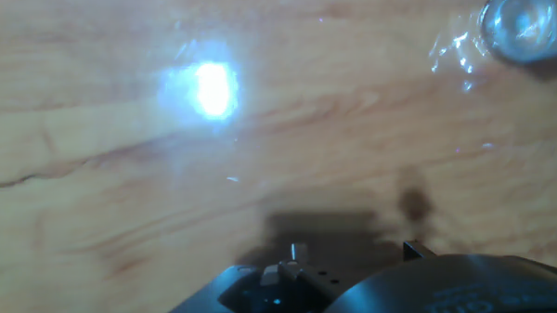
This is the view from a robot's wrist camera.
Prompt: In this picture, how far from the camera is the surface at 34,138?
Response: ~340 millimeters.

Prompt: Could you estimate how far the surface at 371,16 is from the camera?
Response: ~365 millimeters.

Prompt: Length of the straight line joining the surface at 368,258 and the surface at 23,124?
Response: ~306 millimeters.

